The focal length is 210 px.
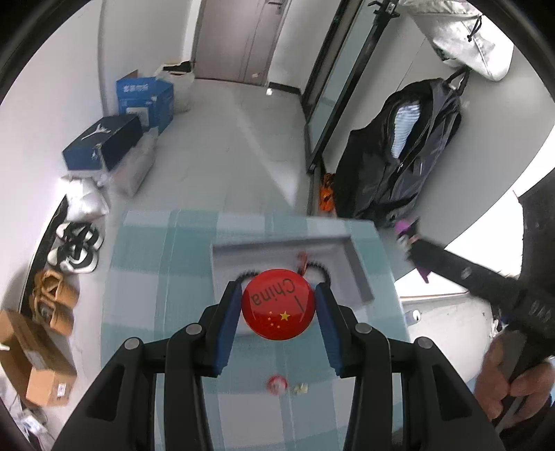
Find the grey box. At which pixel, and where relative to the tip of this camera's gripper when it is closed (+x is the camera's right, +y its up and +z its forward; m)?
(360, 276), offset (0.108, -0.017, 0.129)

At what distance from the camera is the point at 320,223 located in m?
0.358

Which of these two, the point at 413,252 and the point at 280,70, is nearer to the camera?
the point at 413,252

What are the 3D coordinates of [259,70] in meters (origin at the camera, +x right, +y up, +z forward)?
(-0.180, 1.738, 1.742)

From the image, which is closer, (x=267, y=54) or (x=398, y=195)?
(x=398, y=195)

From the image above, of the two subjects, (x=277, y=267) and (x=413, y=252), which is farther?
(x=277, y=267)

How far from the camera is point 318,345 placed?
0.814 feet

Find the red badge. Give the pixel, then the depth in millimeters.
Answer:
(278,304), 113 millimeters

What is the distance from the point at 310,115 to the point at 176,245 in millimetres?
1439

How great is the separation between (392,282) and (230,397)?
0.308 metres

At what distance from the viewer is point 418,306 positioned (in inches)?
33.09

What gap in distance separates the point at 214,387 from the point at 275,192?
899 mm

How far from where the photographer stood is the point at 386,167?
0.415m

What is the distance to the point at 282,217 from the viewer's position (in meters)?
0.344

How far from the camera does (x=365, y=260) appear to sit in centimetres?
34.0

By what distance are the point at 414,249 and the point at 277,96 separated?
2152 mm

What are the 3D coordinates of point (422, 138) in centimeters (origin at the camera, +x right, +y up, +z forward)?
(30.9, 20.9, 34.2)

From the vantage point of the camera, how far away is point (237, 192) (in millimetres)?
939

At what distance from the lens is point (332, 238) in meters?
0.274
